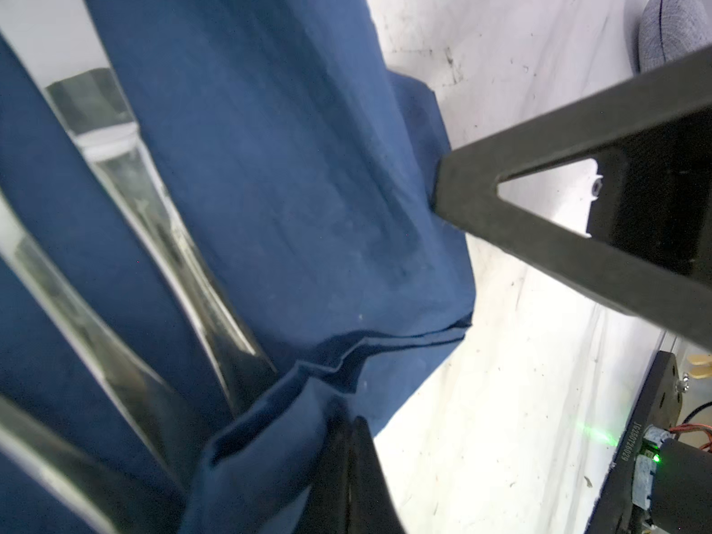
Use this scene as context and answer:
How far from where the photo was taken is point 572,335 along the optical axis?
188 mm

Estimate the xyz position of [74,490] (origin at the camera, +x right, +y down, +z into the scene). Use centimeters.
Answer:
(-5.8, 4.3, 6.2)

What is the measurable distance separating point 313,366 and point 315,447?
2.0 cm

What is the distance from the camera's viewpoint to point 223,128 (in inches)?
2.84

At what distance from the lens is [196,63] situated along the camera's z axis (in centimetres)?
6.8

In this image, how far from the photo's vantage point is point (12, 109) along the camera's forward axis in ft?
0.180

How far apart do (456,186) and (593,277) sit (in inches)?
1.46

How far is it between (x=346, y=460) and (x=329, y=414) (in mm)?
16

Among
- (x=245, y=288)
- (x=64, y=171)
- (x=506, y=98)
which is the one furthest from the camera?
(x=506, y=98)

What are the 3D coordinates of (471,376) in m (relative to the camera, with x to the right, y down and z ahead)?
(0.051, 0.045, 0.136)

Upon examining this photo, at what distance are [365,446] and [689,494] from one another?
285 millimetres

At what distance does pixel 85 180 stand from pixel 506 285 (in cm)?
15.5

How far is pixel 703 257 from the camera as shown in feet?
0.224

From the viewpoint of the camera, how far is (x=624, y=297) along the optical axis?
2.66 inches

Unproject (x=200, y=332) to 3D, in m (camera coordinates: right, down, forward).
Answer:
(-0.038, 0.015, 0.075)

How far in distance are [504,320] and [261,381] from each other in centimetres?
11.6

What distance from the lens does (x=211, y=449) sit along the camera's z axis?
0.245 ft

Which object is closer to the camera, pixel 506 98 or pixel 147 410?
pixel 147 410

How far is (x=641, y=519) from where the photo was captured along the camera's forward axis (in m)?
0.232

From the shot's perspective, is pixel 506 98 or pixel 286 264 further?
pixel 506 98

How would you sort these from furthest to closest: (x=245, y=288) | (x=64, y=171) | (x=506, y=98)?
(x=506, y=98) > (x=245, y=288) > (x=64, y=171)

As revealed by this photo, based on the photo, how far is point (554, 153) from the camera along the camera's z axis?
72 mm

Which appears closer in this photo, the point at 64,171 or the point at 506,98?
the point at 64,171
